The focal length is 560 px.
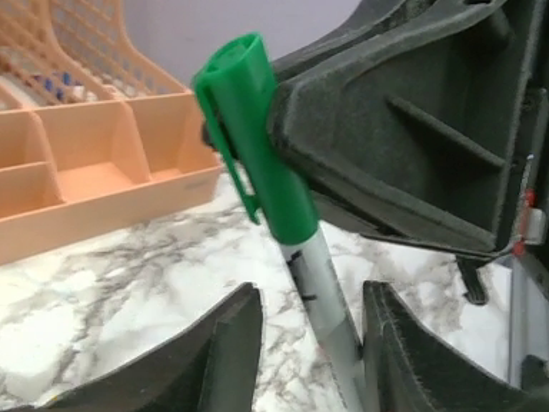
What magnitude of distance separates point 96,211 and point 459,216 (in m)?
0.370

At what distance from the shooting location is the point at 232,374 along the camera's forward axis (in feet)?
0.382

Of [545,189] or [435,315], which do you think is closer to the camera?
[545,189]

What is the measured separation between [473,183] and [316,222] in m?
0.056

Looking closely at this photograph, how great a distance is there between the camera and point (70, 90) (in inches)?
21.73

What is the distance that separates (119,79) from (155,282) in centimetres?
26.4

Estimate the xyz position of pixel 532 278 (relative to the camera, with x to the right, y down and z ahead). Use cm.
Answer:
(13.4, 3.8, 27.8)

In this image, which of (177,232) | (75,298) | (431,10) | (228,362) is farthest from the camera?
(177,232)

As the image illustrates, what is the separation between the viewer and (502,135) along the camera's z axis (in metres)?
0.150

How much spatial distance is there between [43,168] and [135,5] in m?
0.366

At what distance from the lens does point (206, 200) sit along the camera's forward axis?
567 mm

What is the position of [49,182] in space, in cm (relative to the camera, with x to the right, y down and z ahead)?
(-17.1, -1.8, 44.9)

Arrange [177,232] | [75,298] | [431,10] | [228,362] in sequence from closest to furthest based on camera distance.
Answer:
1. [228,362]
2. [431,10]
3. [75,298]
4. [177,232]

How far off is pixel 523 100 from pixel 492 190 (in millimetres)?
31

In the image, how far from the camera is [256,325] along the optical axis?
14.8cm

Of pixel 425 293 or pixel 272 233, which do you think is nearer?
pixel 272 233

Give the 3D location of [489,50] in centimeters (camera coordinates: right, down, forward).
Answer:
(6.2, -4.4, 15.6)

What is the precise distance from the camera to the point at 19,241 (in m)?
0.427

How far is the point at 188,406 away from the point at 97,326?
347mm

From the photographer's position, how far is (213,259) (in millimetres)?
503

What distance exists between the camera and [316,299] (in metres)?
0.126

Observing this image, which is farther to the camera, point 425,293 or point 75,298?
point 425,293

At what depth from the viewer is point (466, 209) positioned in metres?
0.150
